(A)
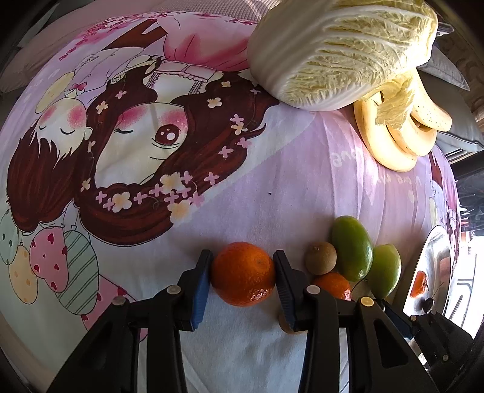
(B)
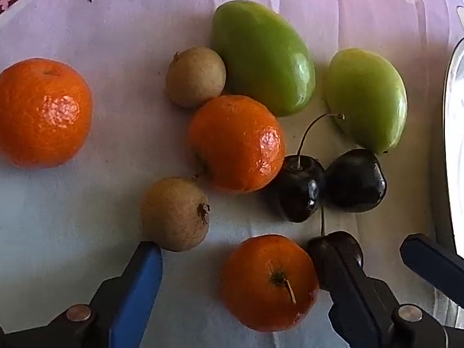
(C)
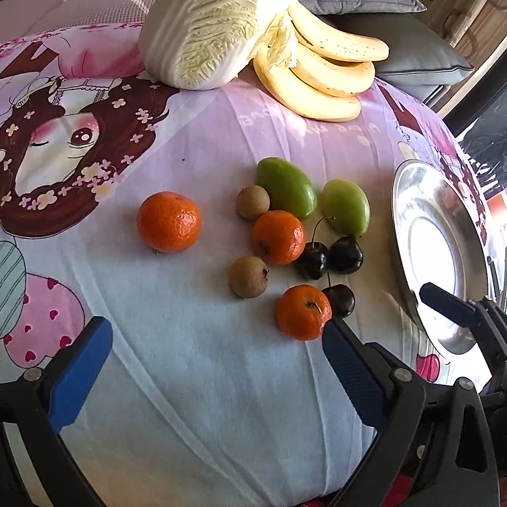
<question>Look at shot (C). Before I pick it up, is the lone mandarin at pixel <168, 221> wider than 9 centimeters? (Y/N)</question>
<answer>N</answer>
